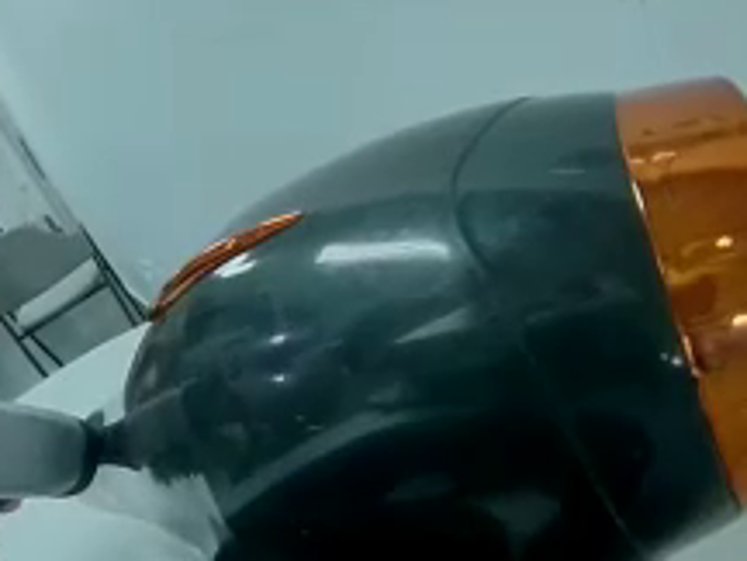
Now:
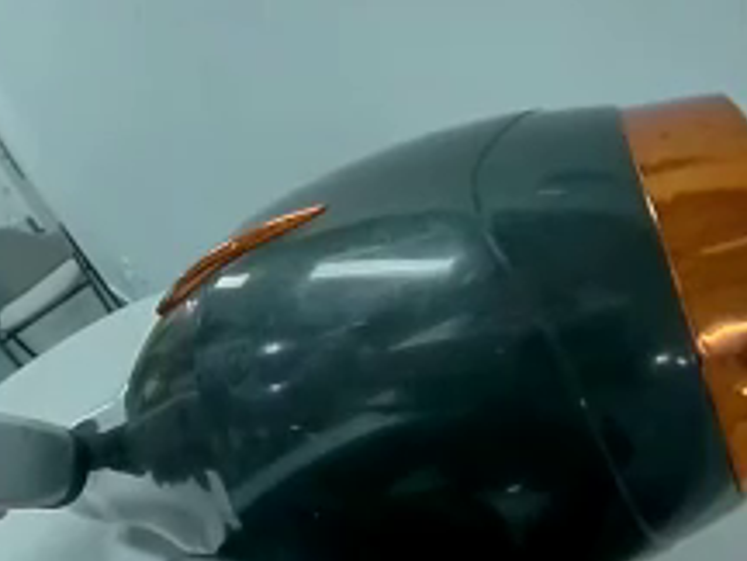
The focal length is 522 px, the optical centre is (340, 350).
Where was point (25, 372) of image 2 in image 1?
[42, 369]
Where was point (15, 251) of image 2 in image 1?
[34, 249]
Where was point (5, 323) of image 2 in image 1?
[23, 320]
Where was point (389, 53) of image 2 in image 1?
[417, 81]
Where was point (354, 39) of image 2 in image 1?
[384, 65]
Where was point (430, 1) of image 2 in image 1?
[460, 34]
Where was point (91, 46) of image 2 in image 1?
[118, 54]
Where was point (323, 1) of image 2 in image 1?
[354, 27]
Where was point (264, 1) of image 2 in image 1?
[295, 23]
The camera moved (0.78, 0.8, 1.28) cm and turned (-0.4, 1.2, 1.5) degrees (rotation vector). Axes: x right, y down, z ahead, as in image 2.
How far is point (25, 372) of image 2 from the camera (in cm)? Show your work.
In image 1: (42, 369)
Lens distortion: too large to triangulate
Estimated depth ~ 42.0 cm
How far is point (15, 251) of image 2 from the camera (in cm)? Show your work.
In image 1: (34, 249)
Lens distortion: too large to triangulate
Estimated depth ~ 169.5 cm
